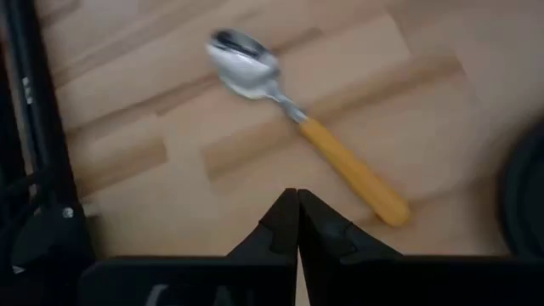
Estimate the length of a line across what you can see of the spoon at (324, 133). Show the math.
Real span ≈ 18.5 cm
Edges: (211, 37), (406, 204)
Span in the image = √((406 − 211)² + (204 − 37)²) = 257 px
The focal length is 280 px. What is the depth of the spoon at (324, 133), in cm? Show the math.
Depth = focal length × real span / span in the image = 280 × 18.5 / 257 = 20.2 cm
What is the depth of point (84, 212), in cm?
24.6
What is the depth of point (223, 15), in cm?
23.2
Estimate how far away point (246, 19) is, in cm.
22.7
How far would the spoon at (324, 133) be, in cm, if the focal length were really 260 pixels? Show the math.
Depth = focal length × real span / span in the image = 260 × 18.5 / 257 = 18.7 cm
